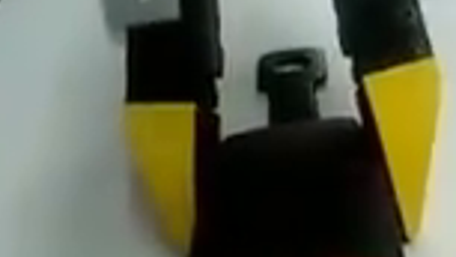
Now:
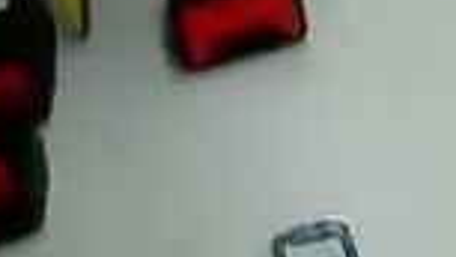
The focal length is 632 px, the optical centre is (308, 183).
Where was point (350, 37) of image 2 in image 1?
out of view
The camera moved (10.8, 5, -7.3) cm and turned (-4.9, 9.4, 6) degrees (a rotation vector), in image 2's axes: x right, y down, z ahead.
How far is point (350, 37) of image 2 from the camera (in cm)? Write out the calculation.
Same point in image 1: out of view, so can't triangulate
Depth ≈ 23.6 cm
